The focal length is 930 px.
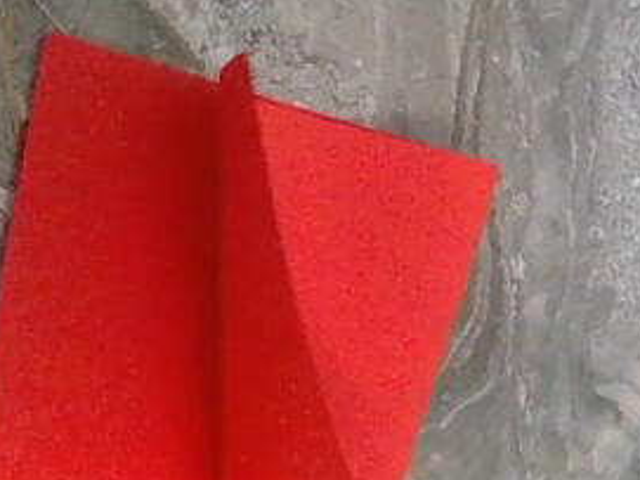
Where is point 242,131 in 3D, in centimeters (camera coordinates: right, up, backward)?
(-1.2, 1.7, -14.5)

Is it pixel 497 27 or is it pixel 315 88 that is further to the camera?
pixel 497 27

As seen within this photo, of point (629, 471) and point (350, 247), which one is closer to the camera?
point (350, 247)

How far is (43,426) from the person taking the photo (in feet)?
0.456

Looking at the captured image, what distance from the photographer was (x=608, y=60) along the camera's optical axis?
0.738ft

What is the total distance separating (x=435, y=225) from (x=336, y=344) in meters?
0.033

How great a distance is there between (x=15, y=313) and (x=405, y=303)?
8.3 cm

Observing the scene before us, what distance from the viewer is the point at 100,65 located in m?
0.136

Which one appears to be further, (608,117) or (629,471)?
(629,471)

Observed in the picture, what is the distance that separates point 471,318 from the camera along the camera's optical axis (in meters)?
0.210

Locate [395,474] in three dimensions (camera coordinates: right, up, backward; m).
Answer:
(0.016, -0.051, -0.199)

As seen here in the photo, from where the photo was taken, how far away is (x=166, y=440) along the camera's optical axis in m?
0.152

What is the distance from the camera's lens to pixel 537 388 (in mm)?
234

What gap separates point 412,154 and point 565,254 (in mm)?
66

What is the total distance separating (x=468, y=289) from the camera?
0.207m

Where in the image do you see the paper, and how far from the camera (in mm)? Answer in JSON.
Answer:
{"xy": [126, 348], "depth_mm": 145}

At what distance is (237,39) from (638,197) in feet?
0.446

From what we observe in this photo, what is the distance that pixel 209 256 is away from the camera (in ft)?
0.497
